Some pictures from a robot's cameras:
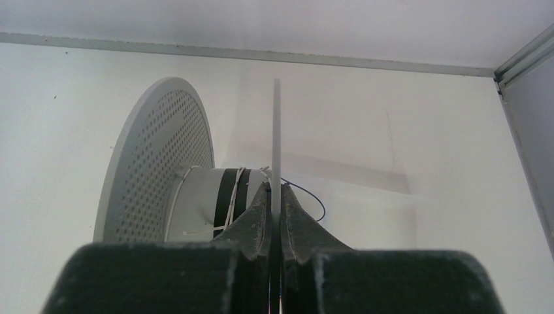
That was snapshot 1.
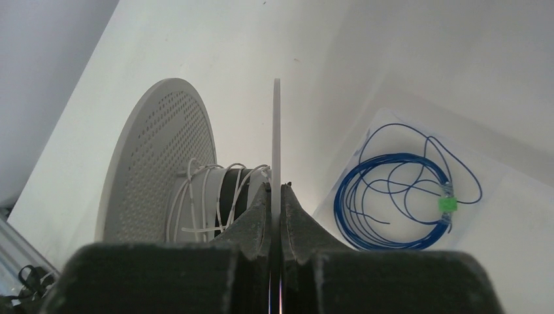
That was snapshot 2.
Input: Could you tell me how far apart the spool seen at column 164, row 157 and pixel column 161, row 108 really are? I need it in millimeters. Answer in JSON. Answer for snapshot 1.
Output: {"result_mm": 26}
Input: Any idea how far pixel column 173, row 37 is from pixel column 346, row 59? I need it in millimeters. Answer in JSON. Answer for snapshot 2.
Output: {"result_mm": 335}
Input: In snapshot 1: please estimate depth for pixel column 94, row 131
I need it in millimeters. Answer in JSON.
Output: {"result_mm": 418}
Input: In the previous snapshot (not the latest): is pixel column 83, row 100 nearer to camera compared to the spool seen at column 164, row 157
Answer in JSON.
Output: {"result": false}
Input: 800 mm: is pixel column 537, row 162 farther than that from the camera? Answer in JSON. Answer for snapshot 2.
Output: {"result": false}
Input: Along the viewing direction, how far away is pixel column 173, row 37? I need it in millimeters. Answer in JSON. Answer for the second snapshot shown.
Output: {"result_mm": 537}
